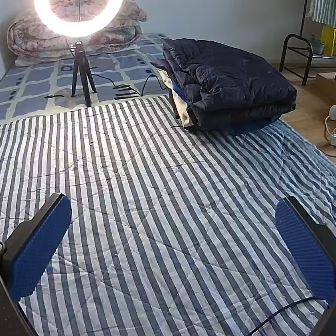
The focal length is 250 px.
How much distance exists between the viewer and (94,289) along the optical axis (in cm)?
32.4

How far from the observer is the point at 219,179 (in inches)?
19.62

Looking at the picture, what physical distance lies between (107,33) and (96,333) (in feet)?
4.207

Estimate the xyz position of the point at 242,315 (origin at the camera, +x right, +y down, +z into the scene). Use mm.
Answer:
(104, 217, 301)

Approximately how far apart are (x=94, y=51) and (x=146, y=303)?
1.219m

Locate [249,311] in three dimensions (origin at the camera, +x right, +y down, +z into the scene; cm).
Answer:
(11.6, 21.6, 30.3)

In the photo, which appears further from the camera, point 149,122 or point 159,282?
point 149,122

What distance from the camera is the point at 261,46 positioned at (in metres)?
1.961

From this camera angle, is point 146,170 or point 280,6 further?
point 280,6

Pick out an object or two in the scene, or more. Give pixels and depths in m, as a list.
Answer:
- blue-and-white striped mattress (130, 178): 0.489 m
- folded dark navy padded garment (230, 86): 0.509 m

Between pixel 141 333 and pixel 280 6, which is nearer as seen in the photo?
pixel 141 333

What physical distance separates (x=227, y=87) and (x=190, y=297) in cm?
41.4

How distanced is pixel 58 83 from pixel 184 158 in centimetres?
66.3

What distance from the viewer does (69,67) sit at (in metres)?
1.043

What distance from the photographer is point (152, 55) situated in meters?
1.176

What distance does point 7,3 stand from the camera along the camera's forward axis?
896 mm

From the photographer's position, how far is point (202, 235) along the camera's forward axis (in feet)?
1.344

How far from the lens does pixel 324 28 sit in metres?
1.734
